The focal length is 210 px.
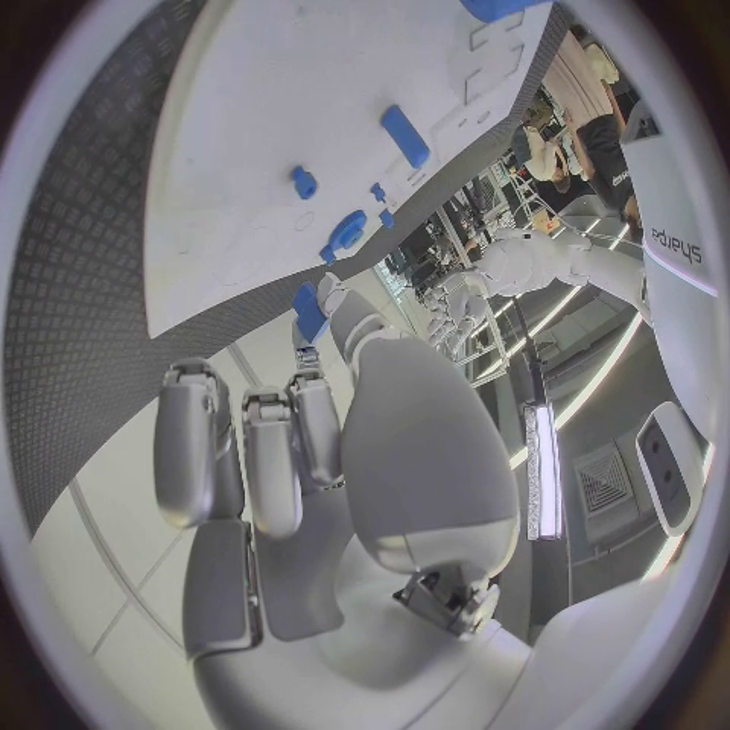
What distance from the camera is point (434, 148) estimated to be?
0.190m

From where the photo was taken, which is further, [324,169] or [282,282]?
[282,282]

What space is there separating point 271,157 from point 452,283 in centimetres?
36.3

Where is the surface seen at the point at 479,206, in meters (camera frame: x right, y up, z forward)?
(0.478, 0.499, 0.624)

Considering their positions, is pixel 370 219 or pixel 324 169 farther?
pixel 370 219

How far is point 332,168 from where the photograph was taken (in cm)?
12.6

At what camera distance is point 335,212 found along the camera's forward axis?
0.685ft

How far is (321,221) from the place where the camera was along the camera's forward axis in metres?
0.206

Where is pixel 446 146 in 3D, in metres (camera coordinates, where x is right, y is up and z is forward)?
(0.120, 0.236, 0.200)

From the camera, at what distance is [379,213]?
0.308 meters

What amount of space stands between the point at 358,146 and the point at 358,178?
0.173 ft

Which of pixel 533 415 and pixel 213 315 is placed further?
pixel 533 415

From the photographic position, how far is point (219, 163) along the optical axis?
0.200 ft

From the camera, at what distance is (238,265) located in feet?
0.519

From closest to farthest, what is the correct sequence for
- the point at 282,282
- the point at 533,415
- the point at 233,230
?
the point at 233,230 → the point at 282,282 → the point at 533,415

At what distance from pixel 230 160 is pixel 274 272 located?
17.8 centimetres

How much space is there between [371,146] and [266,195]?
0.090 m

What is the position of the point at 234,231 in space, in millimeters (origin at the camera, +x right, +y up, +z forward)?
(-86, 75, 117)

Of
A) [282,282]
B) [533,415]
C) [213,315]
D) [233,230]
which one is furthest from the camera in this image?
[533,415]

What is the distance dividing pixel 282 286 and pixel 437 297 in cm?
28.4

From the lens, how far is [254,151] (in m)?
0.069

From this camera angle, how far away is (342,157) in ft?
0.396

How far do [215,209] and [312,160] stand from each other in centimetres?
6.5
